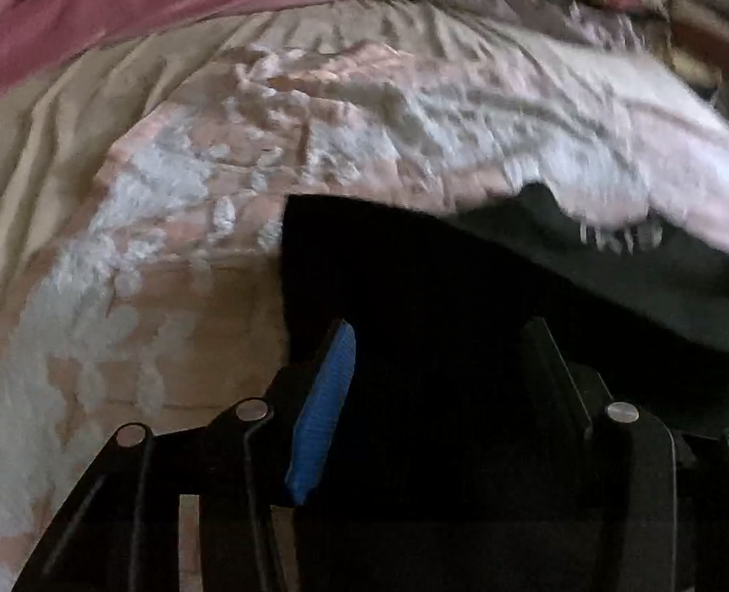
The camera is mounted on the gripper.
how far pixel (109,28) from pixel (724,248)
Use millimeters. 825 mm
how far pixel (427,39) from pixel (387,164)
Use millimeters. 378 mm
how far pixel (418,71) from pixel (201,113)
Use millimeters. 252 mm
